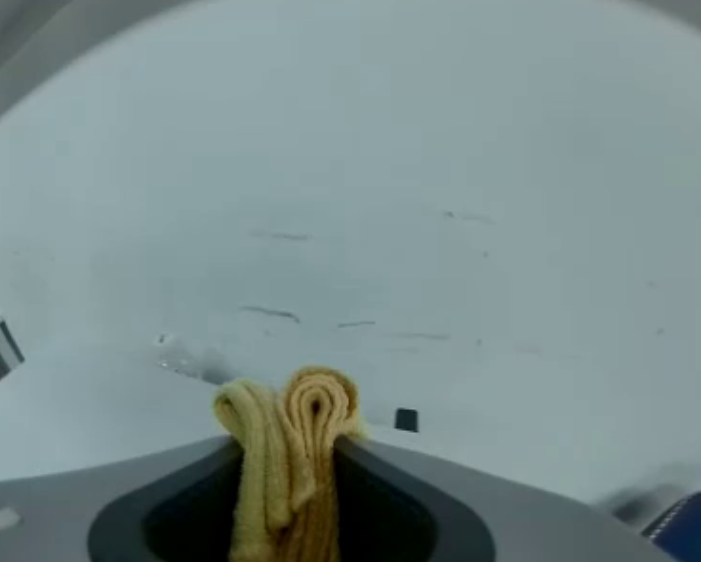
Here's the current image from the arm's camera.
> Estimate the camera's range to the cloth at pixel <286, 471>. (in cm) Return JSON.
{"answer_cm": 8.0}
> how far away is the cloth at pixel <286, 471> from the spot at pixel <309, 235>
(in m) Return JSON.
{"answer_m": 0.227}
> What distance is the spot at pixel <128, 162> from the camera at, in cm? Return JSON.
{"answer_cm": 27.7}
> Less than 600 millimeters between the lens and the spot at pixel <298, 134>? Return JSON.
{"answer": true}
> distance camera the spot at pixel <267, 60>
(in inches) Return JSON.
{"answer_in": 8.5}
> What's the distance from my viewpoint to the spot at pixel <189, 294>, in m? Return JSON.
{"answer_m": 0.339}
